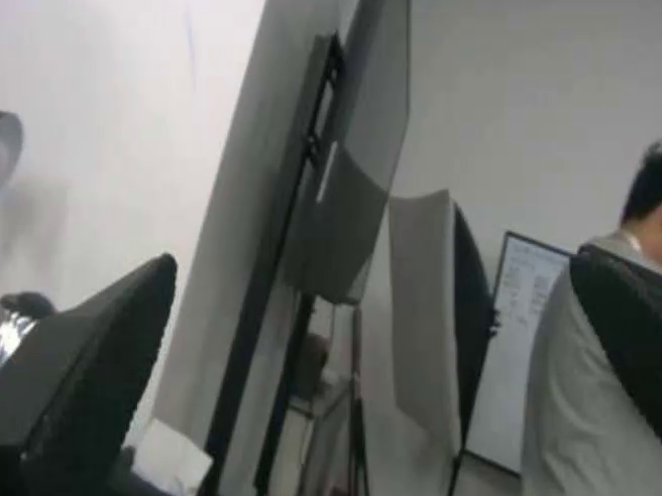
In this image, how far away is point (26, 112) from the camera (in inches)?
39.17

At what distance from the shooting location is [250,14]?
0.931 metres

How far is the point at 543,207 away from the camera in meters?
3.369

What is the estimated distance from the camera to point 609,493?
3.561 ft

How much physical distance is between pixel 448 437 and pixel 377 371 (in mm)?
1616

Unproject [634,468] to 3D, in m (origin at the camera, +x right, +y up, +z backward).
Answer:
(0.662, -0.361, -1.078)

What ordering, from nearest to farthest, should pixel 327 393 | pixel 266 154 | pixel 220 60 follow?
pixel 220 60
pixel 266 154
pixel 327 393

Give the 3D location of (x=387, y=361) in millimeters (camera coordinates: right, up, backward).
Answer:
(388, -587, -3434)

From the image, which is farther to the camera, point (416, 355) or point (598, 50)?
point (598, 50)

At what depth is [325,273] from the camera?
3.271 feet

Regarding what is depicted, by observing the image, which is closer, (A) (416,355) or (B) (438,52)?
(A) (416,355)

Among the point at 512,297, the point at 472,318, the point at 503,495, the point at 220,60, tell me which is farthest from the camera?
the point at 503,495

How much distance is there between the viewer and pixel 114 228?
948 mm

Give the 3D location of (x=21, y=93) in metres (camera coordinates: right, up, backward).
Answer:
(-0.643, 0.242, -1.000)

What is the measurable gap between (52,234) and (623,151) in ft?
11.490

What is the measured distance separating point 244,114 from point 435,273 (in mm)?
993

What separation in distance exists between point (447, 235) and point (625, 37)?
2646 mm

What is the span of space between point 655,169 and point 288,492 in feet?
4.863

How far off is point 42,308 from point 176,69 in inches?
16.01

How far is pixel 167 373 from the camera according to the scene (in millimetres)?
925

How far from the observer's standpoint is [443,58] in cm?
357.0

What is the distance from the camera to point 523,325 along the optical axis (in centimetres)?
270.8

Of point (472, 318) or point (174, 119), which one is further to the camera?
point (472, 318)
